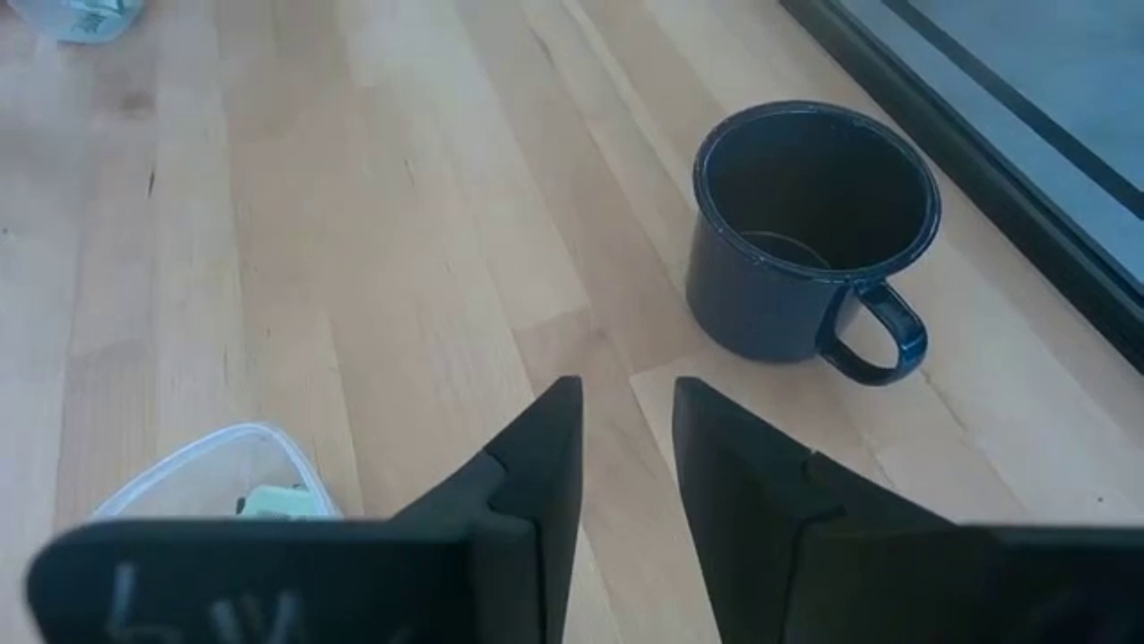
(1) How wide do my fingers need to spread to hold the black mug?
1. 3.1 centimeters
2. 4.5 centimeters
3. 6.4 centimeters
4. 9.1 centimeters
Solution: 4
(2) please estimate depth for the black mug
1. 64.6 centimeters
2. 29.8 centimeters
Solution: 2
